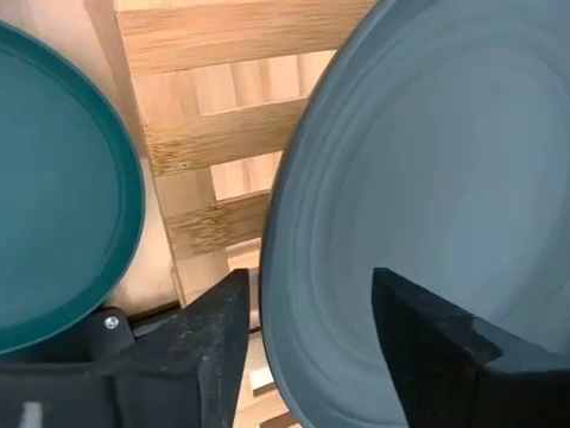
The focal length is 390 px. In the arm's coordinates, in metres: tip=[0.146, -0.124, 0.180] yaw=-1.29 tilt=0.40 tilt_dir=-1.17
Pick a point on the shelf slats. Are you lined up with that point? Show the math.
Shelf slats: pixel (222, 131)
Spot straight below the gripper: (311, 279)
Offset right in the picture ≈ -0.018 m
Offset up in the picture ≈ 0.041 m
Picture right, in the arm's axes = (cos(yaw), sin(yaw)) = (cos(-1.29), sin(-1.29)) = (0.277, -0.961)
Picture up, in the arm's axes = (-sin(yaw), cos(yaw)) = (0.961, 0.277)
Move = offset right · picture right + offset up · picture up = -0.018 · (0.277, -0.961) + 0.041 · (0.961, 0.277) = (0.034, 0.029) m
Target = tip + move = (0.146, -0.124) + (0.034, 0.029) = (0.180, -0.095) m
Length of the move = √(0.034² + 0.029²) = 0.045 m
Lined up (within 0.02 m)? 0.045 ≥ 0.02, so no
